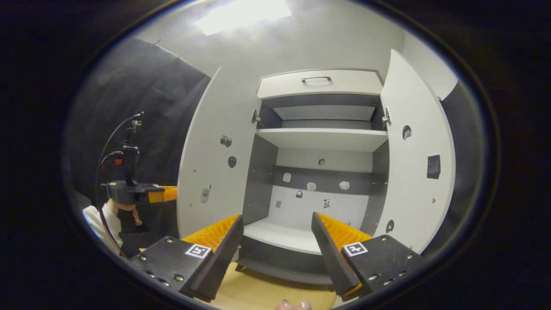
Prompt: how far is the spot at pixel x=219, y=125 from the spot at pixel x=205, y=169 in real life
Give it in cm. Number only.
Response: 13.9

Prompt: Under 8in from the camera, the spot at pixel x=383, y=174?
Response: No.

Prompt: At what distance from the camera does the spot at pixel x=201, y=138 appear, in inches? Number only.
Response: 11.5

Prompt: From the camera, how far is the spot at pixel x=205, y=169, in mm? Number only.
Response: 312

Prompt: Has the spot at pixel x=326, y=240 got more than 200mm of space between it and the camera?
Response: No.

